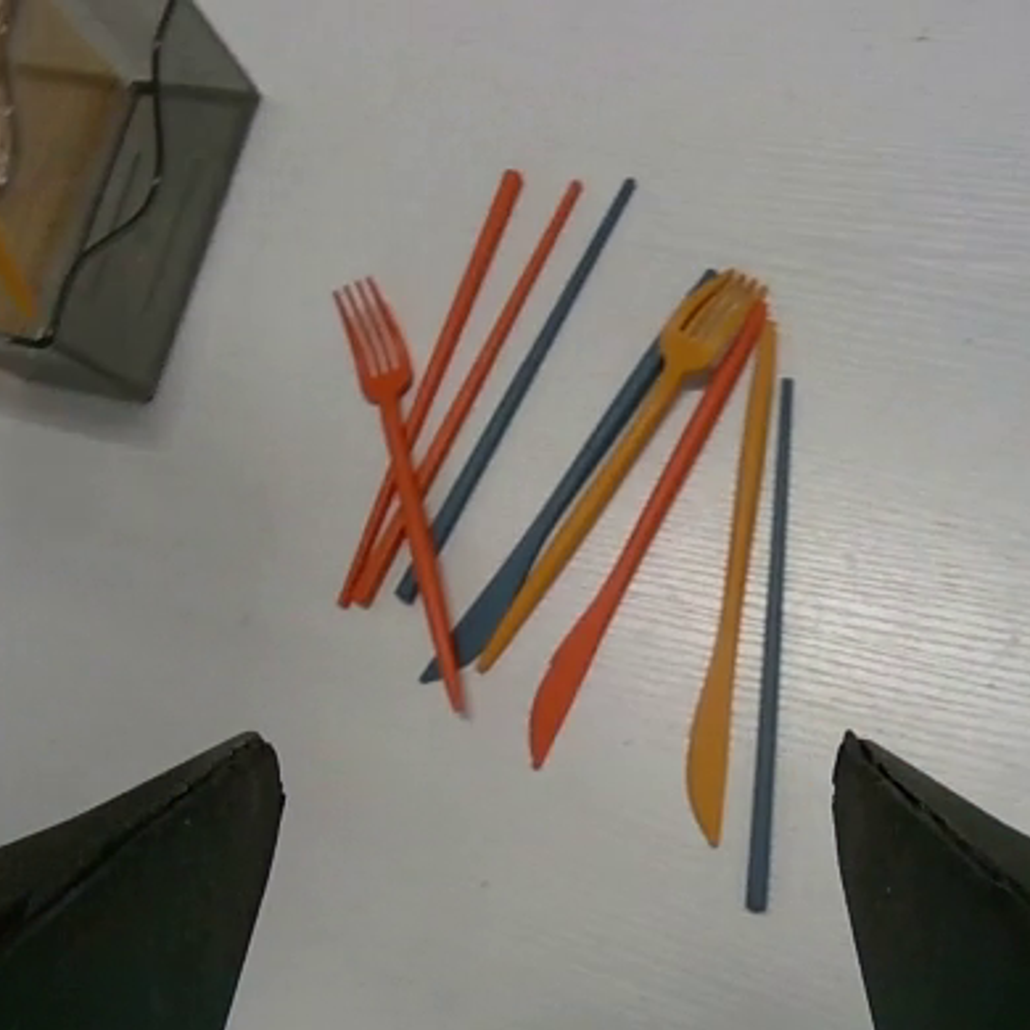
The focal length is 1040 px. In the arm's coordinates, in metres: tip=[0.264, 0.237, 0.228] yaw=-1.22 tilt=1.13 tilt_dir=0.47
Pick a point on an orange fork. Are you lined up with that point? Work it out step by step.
Orange fork: pixel (371, 323)
Going straight down, the gripper lands at: (737, 837)
Offset right in the image ~ -0.143 m
Offset up in the image ~ 0.207 m
Image right, in the arm's axes = (cos(yaw), sin(yaw)) = (cos(-1.22), sin(-1.22)) = (0.344, -0.939)
Image up, in the arm's axes = (-sin(yaw), cos(yaw)) = (0.939, 0.344)
Move = offset right * image right + offset up * image up = -0.143 * (0.344, -0.939) + 0.207 * (0.939, 0.344) = (0.145, 0.205) m
Target = tip + move = (0.264, 0.237) + (0.145, 0.205) = (0.409, 0.442) m
Distance to move = sqrt(0.145**2 + 0.205**2) = 0.251 m
Lined up (within 0.02 m)? 0.251 >= 0.02, so no
